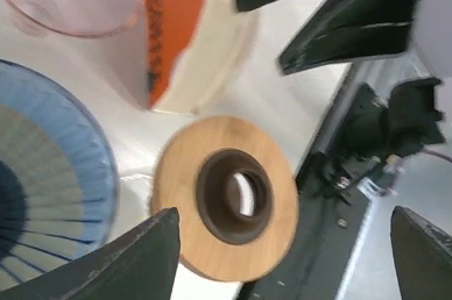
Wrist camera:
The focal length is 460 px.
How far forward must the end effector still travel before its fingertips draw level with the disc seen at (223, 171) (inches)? approx. 4.7 in
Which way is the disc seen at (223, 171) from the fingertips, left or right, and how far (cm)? left: 4.5 cm
